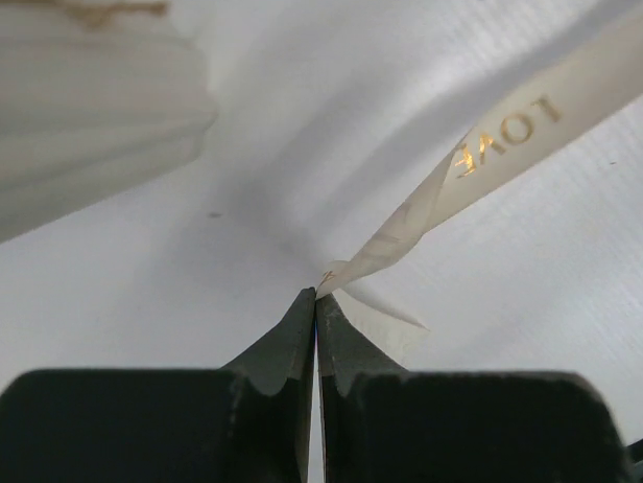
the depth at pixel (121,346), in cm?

Approx. 26.6 cm.

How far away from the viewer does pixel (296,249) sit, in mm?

Approx. 226 mm.

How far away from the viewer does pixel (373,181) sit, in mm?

Approx. 208 mm.

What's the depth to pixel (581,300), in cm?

Approx. 21.5 cm.

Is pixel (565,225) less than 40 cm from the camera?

Yes.

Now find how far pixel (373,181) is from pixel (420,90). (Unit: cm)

Approx. 4.7 cm.

